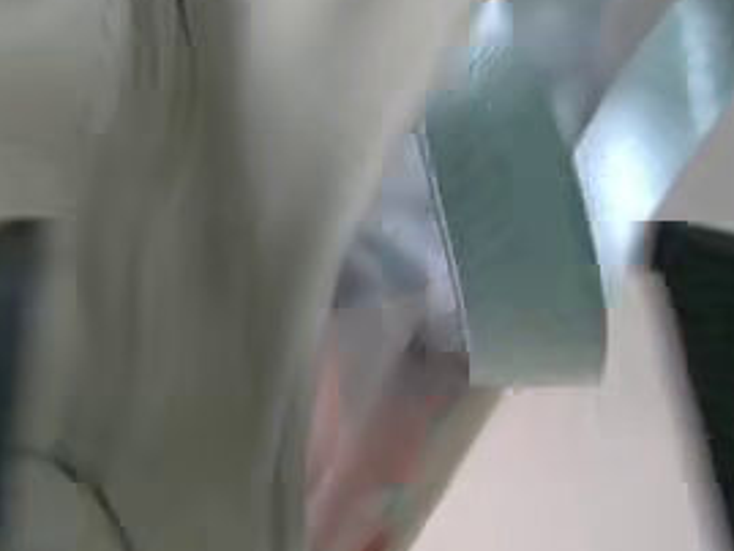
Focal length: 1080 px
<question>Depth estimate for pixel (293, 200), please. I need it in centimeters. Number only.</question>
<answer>9</answer>
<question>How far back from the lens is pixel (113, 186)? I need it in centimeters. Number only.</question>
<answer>11</answer>
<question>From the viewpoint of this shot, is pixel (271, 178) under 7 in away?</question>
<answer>Yes</answer>
